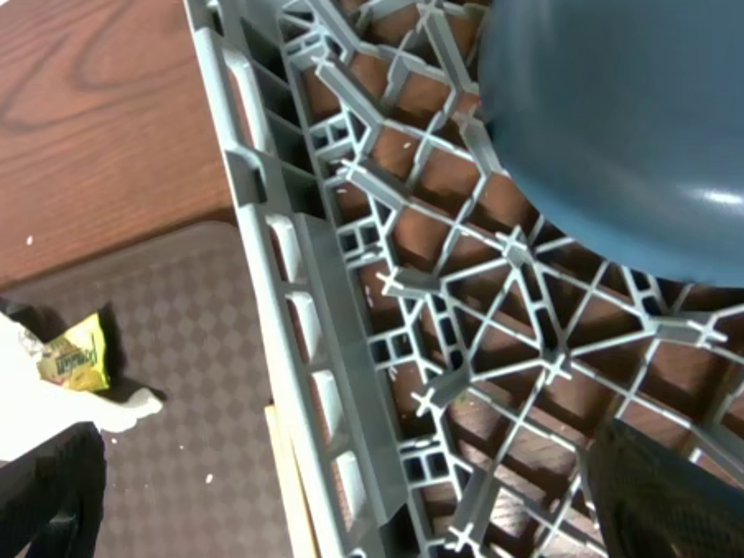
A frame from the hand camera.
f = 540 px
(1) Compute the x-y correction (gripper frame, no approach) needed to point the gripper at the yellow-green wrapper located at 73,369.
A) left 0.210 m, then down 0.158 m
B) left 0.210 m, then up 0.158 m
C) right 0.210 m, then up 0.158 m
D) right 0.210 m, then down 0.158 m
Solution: A
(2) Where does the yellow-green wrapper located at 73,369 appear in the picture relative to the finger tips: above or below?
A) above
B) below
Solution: A
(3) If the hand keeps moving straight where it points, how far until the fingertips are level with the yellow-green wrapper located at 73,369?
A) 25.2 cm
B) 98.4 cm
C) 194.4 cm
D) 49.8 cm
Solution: A
